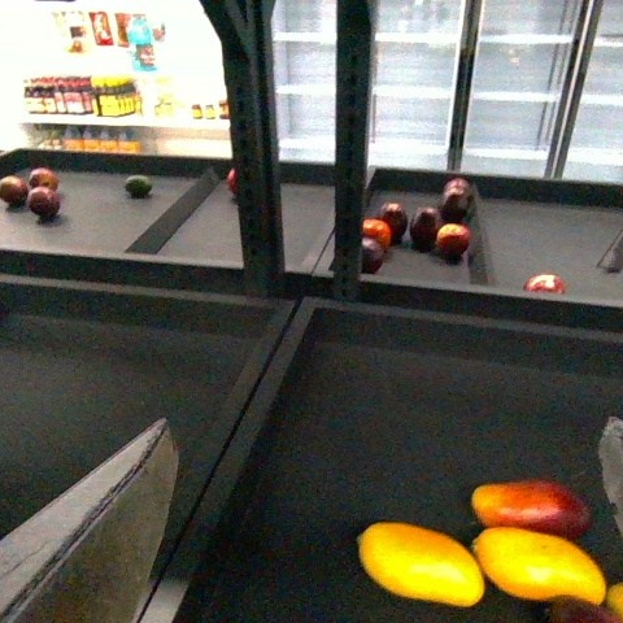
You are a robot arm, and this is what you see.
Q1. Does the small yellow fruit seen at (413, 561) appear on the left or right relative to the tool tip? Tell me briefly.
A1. Right!

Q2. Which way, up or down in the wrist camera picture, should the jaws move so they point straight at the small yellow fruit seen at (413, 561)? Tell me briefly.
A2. Down, in its own frame.

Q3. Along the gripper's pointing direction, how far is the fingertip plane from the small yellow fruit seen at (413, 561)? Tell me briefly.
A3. The small yellow fruit seen at (413, 561): 0.230 m.

